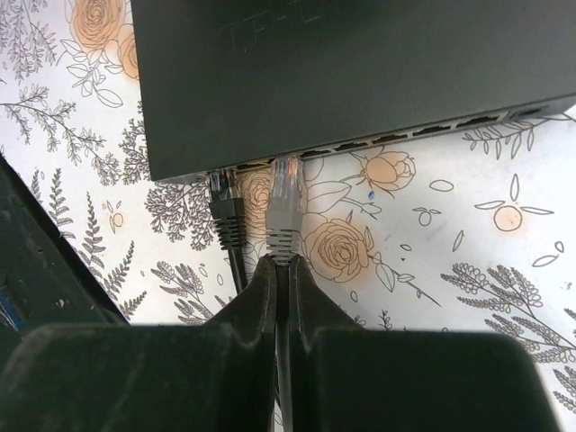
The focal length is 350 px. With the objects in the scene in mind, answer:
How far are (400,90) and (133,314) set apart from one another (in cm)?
17.3

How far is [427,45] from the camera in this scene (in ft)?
0.363

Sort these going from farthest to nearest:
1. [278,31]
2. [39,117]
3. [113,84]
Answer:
1. [39,117]
2. [113,84]
3. [278,31]

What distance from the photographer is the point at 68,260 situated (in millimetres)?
216

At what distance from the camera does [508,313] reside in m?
0.128

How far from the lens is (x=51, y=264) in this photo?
0.222 meters

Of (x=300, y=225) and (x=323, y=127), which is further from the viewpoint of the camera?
(x=300, y=225)

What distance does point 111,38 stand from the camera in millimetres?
193

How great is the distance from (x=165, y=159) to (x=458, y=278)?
0.423 ft

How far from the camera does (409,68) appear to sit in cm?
11.3

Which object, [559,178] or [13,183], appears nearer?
[559,178]

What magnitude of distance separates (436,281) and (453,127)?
0.058 metres

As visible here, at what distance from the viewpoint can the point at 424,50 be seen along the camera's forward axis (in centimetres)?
11.1

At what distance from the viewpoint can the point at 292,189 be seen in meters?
0.144

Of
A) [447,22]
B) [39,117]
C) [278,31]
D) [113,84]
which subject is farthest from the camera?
[39,117]

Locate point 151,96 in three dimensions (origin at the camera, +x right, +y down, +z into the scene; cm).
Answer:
(-6.0, -5.4, 15.4)

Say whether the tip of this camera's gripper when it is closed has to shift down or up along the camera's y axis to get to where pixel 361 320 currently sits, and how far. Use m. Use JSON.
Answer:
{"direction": "down", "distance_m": 0.023}

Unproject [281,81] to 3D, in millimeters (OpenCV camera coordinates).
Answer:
(-3, -51, 129)

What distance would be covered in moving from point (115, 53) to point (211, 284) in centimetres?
13.7

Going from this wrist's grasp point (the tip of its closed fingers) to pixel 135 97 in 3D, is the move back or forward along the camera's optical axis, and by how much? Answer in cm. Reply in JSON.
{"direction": "forward", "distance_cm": 3.9}

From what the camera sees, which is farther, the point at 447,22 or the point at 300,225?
the point at 300,225

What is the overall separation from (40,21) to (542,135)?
0.272 m

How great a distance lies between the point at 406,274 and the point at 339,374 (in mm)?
117

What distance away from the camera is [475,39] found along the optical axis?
0.106 m

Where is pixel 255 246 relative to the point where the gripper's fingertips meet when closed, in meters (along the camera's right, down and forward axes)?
(-0.014, -0.007, 0.015)

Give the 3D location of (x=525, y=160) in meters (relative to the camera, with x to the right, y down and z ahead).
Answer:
(0.084, -0.021, 0.124)

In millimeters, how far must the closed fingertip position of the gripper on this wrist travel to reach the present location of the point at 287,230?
16
